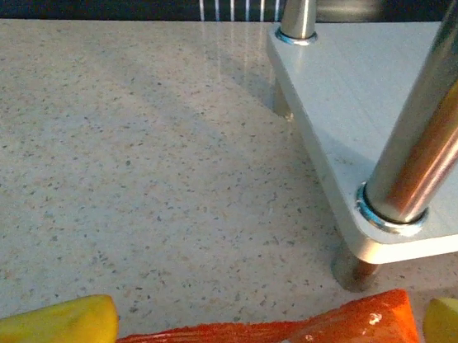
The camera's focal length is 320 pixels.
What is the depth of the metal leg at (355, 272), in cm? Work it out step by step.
Real size ~ 2.2 cm
Endpoints: (335, 259), (371, 283)
Apparent size = sqrt((371 - 335)**2 + (283 - 259)**2) = 43 px
Distance = focal length * real size / apparent size = 320 * 2.2 / 43 = 16.4 cm
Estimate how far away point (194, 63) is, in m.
0.33
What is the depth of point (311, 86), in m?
0.19
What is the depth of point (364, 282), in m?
0.17
